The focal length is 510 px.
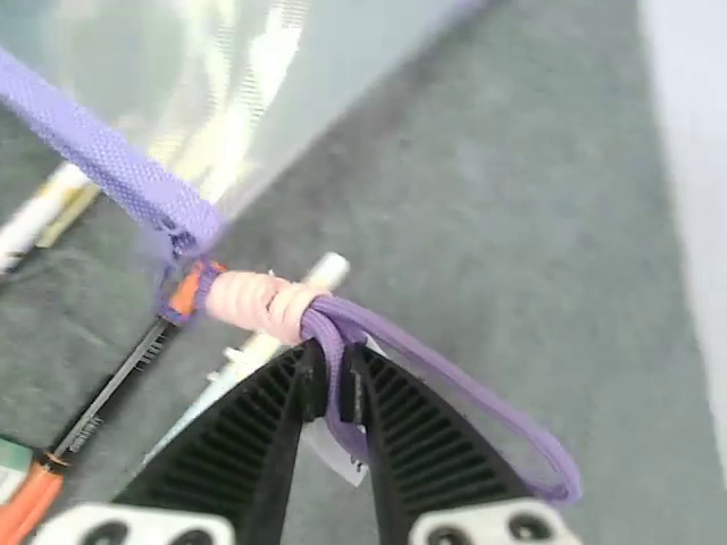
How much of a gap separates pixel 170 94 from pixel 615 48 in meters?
0.28

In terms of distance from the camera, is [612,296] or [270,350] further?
[612,296]

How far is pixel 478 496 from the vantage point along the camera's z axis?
0.08m

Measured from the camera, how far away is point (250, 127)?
0.749 ft

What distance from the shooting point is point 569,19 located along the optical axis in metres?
0.31

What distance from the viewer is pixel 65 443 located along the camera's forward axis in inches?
7.89

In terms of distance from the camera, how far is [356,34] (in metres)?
0.25

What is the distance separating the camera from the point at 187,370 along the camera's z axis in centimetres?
22.3

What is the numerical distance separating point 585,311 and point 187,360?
0.24m

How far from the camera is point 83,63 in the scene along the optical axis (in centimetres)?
19.7

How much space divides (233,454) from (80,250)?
150 mm

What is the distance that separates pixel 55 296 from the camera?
0.652ft

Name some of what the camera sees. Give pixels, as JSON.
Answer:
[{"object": "purple cord", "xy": [454, 375]}]

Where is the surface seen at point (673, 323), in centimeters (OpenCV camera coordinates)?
(21.8, 3.7, 37.6)

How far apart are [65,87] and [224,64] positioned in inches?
2.45

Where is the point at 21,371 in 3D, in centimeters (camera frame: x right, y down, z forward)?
(-13.5, 3.8, 19.5)

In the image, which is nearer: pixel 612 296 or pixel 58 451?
pixel 58 451

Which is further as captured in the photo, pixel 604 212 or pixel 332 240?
pixel 604 212
